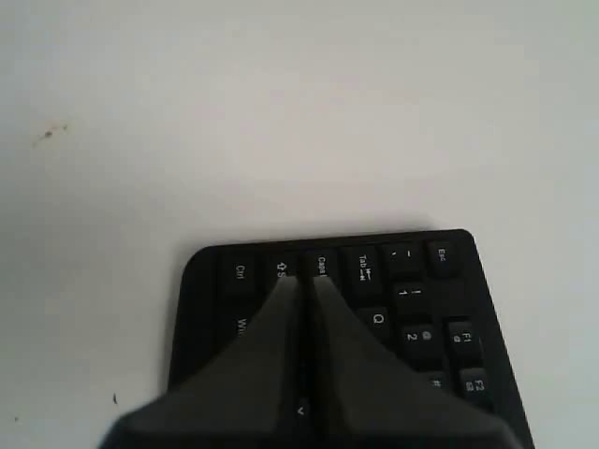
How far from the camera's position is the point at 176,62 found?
29.1cm

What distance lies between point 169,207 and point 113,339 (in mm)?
70

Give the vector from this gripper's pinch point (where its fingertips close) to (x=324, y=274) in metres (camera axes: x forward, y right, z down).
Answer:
(0.089, 0.010, -0.002)

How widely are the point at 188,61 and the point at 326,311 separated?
0.784 ft

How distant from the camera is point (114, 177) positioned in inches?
9.75

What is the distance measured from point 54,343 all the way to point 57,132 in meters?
0.12

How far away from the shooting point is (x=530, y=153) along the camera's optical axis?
280mm

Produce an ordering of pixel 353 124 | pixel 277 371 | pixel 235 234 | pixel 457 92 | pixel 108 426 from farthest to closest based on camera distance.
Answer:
pixel 457 92 → pixel 353 124 → pixel 235 234 → pixel 108 426 → pixel 277 371

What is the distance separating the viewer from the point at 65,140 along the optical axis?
0.26 metres

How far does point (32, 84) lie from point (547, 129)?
31.2 cm

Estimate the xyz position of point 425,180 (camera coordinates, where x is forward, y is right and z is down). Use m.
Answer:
(0.265, 0.072, -0.014)

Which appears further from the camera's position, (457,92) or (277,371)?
(457,92)

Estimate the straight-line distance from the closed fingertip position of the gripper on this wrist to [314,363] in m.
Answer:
0.03

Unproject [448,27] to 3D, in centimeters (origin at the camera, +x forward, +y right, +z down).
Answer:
(32.7, 10.5, -12.5)

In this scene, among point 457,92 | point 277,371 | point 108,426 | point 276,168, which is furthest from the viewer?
point 457,92

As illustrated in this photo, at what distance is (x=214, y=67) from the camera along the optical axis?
0.29m

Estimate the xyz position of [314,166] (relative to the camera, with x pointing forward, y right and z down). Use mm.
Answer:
(262, 9, -22)

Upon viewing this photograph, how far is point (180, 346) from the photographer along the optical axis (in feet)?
0.64

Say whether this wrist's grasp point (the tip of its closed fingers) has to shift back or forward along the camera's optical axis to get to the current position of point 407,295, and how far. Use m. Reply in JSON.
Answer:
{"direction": "forward", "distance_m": 0.087}

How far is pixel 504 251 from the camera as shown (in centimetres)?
24.7

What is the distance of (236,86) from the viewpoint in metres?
0.29

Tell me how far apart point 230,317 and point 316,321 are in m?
0.11

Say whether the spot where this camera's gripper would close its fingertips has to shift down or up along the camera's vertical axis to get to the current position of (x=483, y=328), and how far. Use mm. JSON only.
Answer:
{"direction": "down", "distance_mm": 21}

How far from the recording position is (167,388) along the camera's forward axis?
0.20 m

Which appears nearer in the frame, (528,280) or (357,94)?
(528,280)

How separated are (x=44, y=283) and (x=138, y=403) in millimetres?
73

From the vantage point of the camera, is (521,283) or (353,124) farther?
(353,124)
